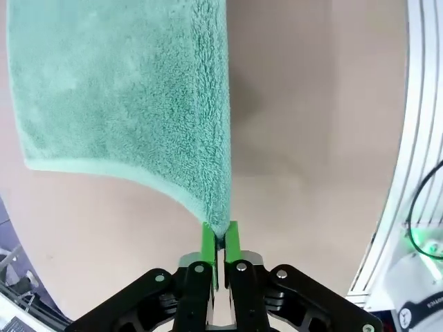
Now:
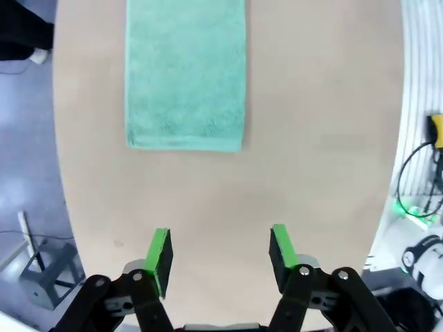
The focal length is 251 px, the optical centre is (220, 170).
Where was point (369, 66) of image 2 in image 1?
[322, 20]
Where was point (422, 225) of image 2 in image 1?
[435, 273]
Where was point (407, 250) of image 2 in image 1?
[406, 305]
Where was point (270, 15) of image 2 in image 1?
out of view
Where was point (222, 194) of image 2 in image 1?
[111, 226]
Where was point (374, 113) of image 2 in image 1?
[336, 113]
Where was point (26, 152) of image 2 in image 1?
hidden
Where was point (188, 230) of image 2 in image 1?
[94, 257]
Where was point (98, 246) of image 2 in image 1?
[37, 255]
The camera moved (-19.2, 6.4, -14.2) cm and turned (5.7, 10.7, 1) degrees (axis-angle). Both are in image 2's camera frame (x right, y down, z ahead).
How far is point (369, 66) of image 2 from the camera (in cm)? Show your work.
Same point in image 1: (322, 20)
Lens distortion: too large to triangulate
Depth by eye ≈ 32.5 cm
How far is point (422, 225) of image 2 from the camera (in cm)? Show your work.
Same point in image 1: (435, 273)
Lens distortion: too large to triangulate
Depth by eye ≈ 47.7 cm
